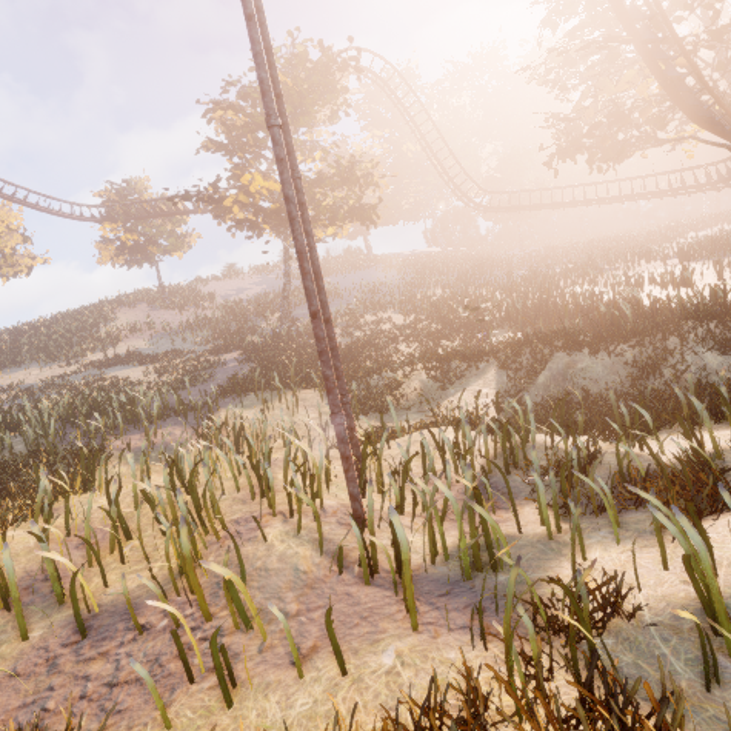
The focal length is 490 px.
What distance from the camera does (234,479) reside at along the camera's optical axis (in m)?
8.39

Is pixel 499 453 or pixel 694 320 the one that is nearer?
pixel 499 453

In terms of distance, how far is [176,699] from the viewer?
4454 millimetres

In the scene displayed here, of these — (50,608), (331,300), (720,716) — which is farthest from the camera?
(331,300)

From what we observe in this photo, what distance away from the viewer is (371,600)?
522 centimetres

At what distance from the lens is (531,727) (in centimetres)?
324

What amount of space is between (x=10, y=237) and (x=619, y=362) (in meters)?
47.0

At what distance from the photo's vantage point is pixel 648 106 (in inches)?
801

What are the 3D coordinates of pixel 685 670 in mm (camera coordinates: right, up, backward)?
(2315, -2189, -3710)

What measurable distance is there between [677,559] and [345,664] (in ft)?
10.9

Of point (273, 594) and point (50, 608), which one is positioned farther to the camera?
point (50, 608)

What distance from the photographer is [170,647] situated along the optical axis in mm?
5052

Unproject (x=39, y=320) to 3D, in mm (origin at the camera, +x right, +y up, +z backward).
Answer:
(-30276, 4258, -45321)

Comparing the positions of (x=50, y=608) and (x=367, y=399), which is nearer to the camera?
(x=50, y=608)

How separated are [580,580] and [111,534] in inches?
259

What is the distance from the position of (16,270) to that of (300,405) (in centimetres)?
3864

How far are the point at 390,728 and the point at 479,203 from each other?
45059 mm

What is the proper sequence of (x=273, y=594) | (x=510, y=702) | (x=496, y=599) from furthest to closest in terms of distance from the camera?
(x=273, y=594) → (x=496, y=599) → (x=510, y=702)

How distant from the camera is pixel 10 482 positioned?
12.2 meters

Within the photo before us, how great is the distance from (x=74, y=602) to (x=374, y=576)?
10.5 feet

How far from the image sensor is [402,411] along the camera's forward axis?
48.7 ft

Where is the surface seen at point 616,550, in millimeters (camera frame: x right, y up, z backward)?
(2639, -1924, -5319)

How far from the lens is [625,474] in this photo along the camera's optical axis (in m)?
7.43
